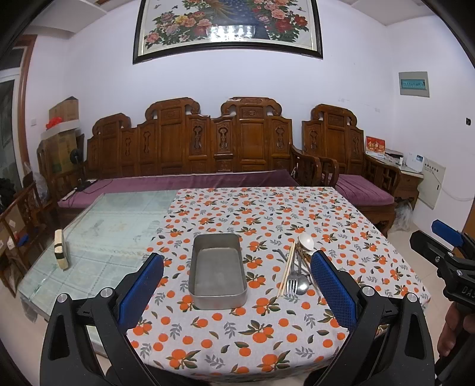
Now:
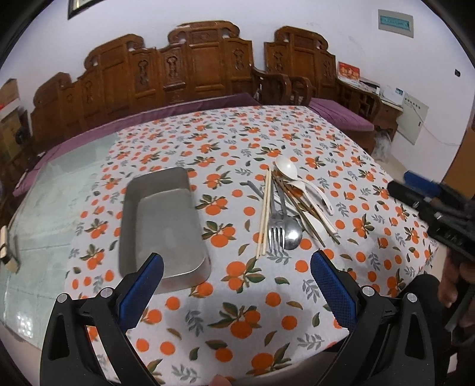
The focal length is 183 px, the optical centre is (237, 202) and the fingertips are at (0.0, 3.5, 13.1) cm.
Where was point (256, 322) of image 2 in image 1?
[270, 334]
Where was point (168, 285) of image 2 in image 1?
[215, 305]
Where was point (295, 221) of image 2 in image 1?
[306, 277]
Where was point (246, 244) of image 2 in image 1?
[271, 288]
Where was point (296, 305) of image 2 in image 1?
[298, 328]
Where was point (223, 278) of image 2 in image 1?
[253, 306]
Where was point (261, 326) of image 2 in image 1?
[273, 337]
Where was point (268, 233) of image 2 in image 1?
[287, 283]
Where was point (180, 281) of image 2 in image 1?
[224, 304]
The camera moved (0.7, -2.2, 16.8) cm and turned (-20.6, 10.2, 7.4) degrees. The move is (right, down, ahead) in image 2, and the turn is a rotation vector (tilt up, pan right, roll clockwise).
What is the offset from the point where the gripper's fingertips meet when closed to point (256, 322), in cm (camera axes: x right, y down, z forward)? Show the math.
In image 1: (270, 334)
Lens distortion: too large to triangulate
Depth ~ 19.9 cm
Right of the camera ~ 2.5 cm
Down from the camera ~ 15.6 cm
Offset = (right, down, depth) - fingertips = (2.5, 15.6, 19.9) - (0.0, 3.5, 13.1) = (2.5, 12.1, 6.8) cm
Would closing now pinch that exact spot? no
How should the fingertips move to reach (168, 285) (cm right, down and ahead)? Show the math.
In image 1: (215, 305)
Lens distortion: too large to triangulate
Depth ~ 20.9 cm
Right of the camera ~ -9.0 cm
Down from the camera ~ 10.9 cm
Offset = (right, down, depth) - fingertips = (-9.0, 10.9, 20.9) - (0.0, 3.5, 13.1) = (-9.0, 7.4, 7.8) cm
Would closing now pinch that exact spot? no
